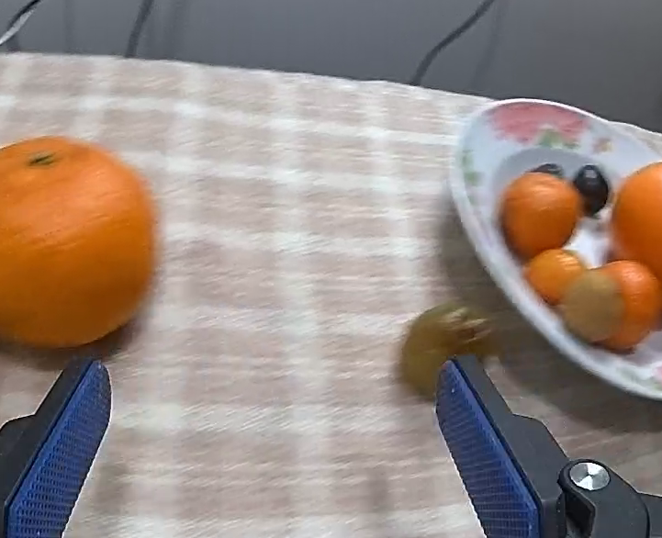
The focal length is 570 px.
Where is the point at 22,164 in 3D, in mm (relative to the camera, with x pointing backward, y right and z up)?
(-152, -94, 31)

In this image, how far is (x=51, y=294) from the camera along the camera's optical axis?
0.485 feet

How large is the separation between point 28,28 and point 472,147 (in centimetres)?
37.1

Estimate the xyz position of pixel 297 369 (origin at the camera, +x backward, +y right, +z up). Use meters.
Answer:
(-0.198, -0.011, -0.036)

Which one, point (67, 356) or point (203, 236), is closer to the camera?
point (67, 356)

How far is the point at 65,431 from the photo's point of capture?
0.290 ft

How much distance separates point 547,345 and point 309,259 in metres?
0.109

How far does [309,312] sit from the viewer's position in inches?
8.40

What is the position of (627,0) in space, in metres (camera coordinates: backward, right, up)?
(-0.455, 0.300, 0.253)

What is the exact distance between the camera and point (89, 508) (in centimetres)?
14.8

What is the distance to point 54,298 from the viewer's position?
149 mm

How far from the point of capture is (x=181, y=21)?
41.9 cm

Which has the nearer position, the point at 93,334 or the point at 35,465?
the point at 35,465

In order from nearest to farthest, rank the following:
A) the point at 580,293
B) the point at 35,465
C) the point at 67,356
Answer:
the point at 35,465
the point at 67,356
the point at 580,293

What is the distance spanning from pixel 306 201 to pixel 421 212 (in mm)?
56

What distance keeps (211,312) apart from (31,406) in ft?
0.240

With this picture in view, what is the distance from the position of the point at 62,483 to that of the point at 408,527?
12.1 centimetres

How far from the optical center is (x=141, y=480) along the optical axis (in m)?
0.159

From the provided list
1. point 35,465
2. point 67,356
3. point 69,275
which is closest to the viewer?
point 35,465

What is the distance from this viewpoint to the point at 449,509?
0.177 metres

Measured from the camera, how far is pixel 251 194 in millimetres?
241

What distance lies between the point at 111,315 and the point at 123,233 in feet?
0.087

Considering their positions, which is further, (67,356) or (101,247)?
(67,356)
